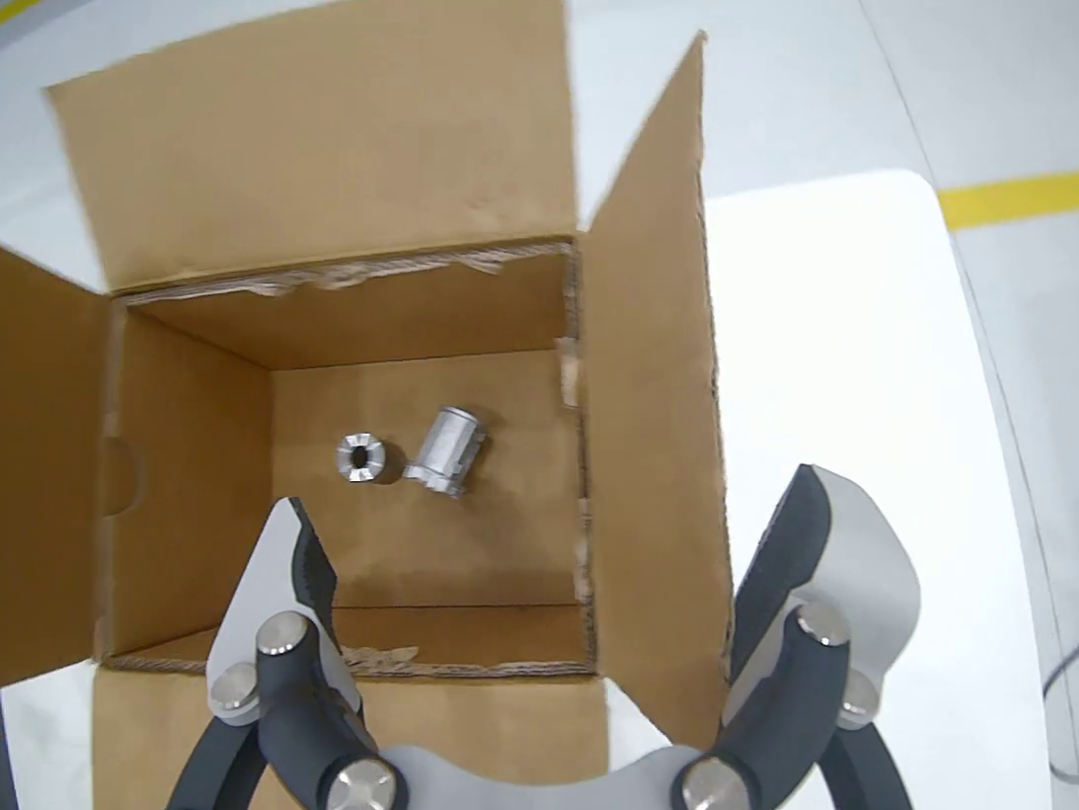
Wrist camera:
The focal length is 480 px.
Can I get the width of the metal fitting at 446,454? -> It measures about 39 mm.
What's your best estimate of how long the metal fitting at 446,454 is? -> It measures roughly 65 mm.
Give me the depth of the metal fitting at 446,454. -> Its depth is about 365 mm.
Can you tell how far the cardboard box is from the camera? -> That's 259 mm.
